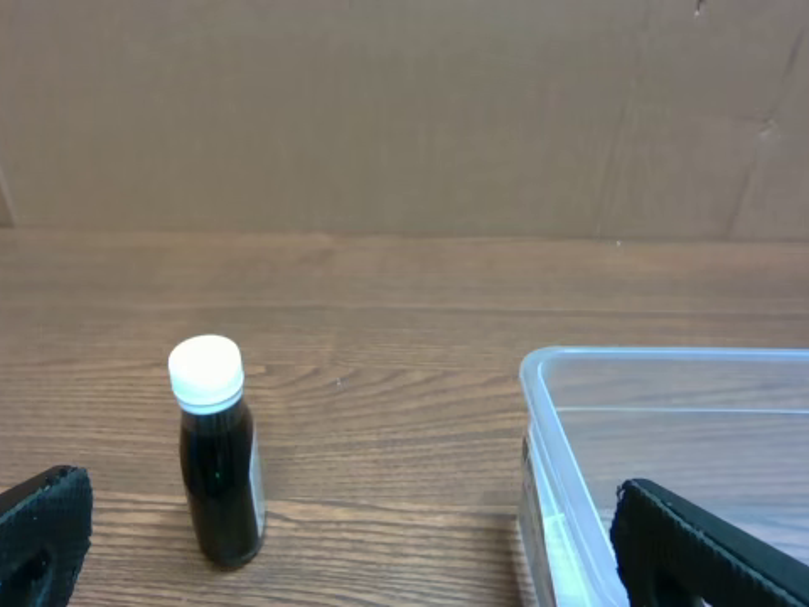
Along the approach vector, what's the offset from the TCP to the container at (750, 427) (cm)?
14.3 centimeters.
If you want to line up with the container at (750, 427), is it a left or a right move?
Right.
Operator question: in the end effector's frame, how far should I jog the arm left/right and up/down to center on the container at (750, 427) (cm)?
19.7 centimeters right, 9.9 centimeters down.
